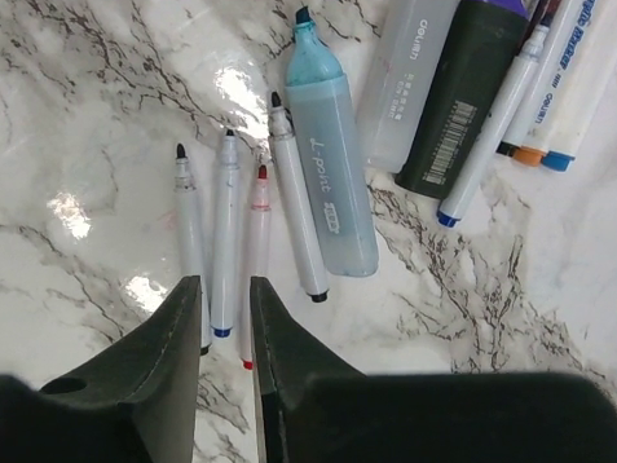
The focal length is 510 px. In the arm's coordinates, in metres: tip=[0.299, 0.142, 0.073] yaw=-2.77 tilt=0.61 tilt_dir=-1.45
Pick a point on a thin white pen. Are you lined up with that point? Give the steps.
Thin white pen: at (189, 219)
Spot straight below the gripper: (206, 231)
Offset right in the picture: about -0.006 m
Offset up in the picture: about 0.006 m
Picture right, in the arm's axes = (cos(yaw), sin(yaw)) = (cos(-2.77), sin(-2.77)) = (-0.932, -0.363)
Picture up, in the arm's axes = (-sin(yaw), cos(yaw)) = (0.363, -0.932)
Move = offset right * picture right + offset up * picture up = -0.006 * (-0.932, -0.363) + 0.006 * (0.363, -0.932) = (0.008, -0.003) m
New position = tip + move = (0.299, 0.142) + (0.008, -0.003) = (0.307, 0.139) m
Distance to move = sqrt(0.008^2 + (-0.003)^2) = 0.009 m
Lined up (within 0.02 m)? 0.009 < 0.02, so yes
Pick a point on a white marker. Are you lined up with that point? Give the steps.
White marker: at (227, 211)
Spot straight below the gripper: (206, 231)
Offset right in the picture: about 0.008 m
Offset up in the picture: about 0.009 m
Picture right, in the arm's axes = (cos(yaw), sin(yaw)) = (cos(-2.77), sin(-2.77)) = (-0.932, -0.363)
Picture up, in the arm's axes = (-sin(yaw), cos(yaw)) = (0.363, -0.932)
Move = offset right * picture right + offset up * picture up = 0.008 * (-0.932, -0.363) + 0.009 * (0.363, -0.932) = (-0.004, -0.011) m
New position = tip + move = (0.299, 0.142) + (-0.004, -0.011) = (0.295, 0.131) m
Distance to move = sqrt((-0.004)^2 + (-0.011)^2) = 0.012 m
Lined up (within 0.02 m)? 0.012 < 0.02, so yes
